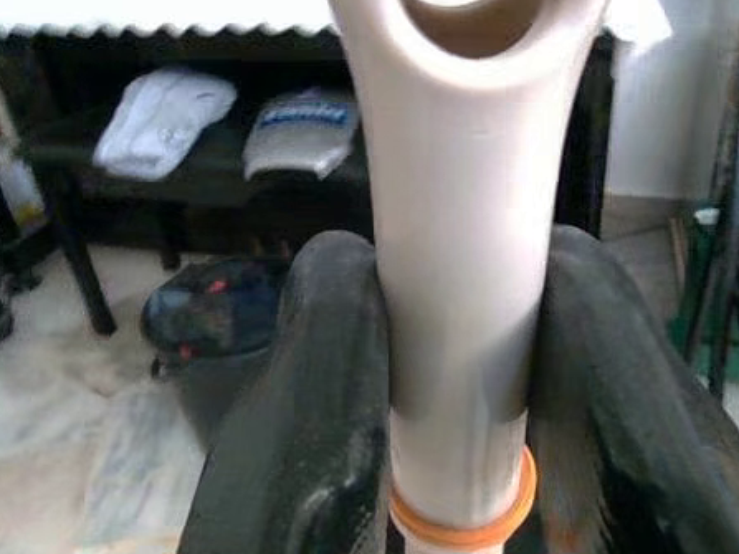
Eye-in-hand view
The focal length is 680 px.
What depth does the camera see the surface at (x=437, y=101) at? Tell me briefly.
Answer:
The camera is separated from the surface at (x=437, y=101) by 6.3cm.
What is the distance between the surface at (x=503, y=336) and the surface at (x=647, y=7), measured point to point? Tell me briefly.
Answer:
A straight line from the surface at (x=503, y=336) to the surface at (x=647, y=7) would be 86.4cm long.
I want to know how far the cream broom handle at (x=462, y=253) is from the camera. Tell me briefly.
Answer:
The cream broom handle at (x=462, y=253) is at a depth of 7.4cm.
